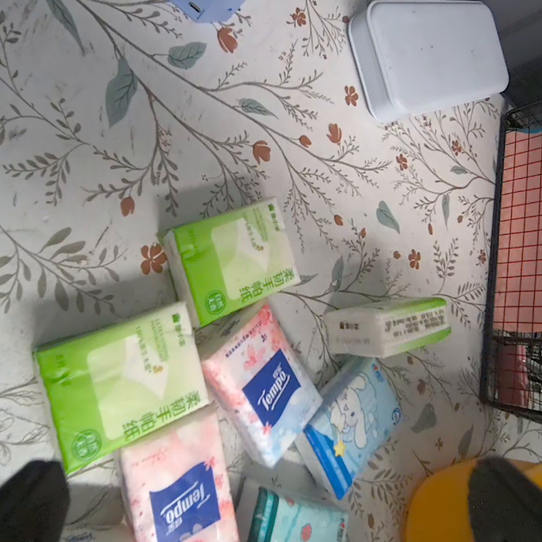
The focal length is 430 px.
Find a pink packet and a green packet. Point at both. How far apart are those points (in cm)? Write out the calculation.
Pink packet: at (173, 467), depth ≈ 21.0 cm
Green packet: at (122, 376), depth ≈ 20.2 cm
Offset across the image ≈ 4.9 cm
Depth offset = 21.0 − 20.2 = 0.8 cm
Straight-line distance = √(offset across the image² + depth offset²) = √(4.9² + 0.8²) = 5.0 cm
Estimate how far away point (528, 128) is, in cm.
46.3
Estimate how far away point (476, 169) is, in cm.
45.1
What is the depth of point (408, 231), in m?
0.38
